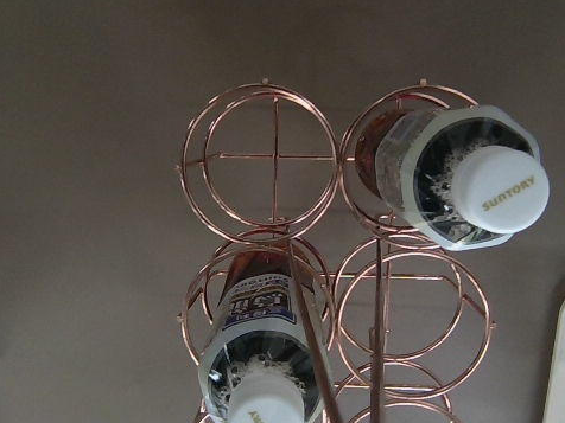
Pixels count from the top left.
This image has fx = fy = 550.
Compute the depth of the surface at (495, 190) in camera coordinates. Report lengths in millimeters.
210 mm.
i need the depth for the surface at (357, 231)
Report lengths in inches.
19.1 in.
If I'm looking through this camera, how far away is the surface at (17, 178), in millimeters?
503 mm.
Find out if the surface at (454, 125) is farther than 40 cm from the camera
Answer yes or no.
No.
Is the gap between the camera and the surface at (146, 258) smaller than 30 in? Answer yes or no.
Yes.
